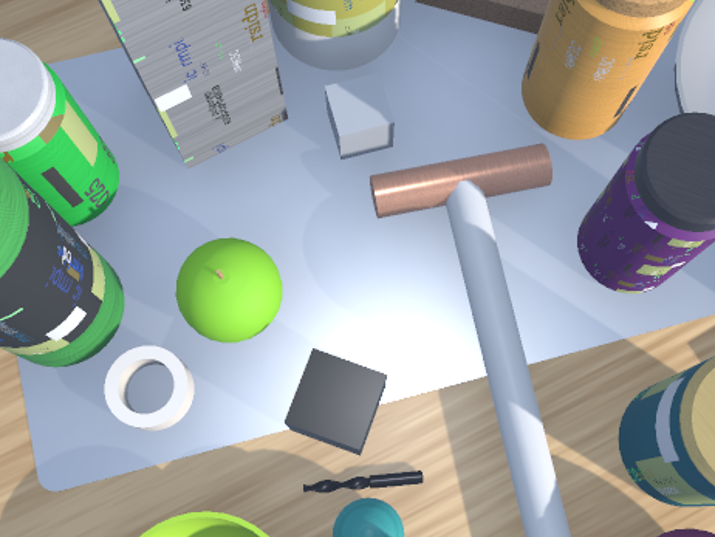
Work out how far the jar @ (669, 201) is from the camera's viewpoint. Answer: I'd say 40.1 centimeters.
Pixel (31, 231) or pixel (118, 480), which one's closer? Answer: Pixel (31, 231) is closest.
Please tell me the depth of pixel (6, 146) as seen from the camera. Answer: 42.6 centimeters.
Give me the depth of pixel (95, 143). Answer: Somewhere near 49.2 centimeters.
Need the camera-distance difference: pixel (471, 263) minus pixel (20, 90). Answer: Around 7.6 centimeters deeper.
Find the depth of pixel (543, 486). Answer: About 46.1 centimeters from the camera.
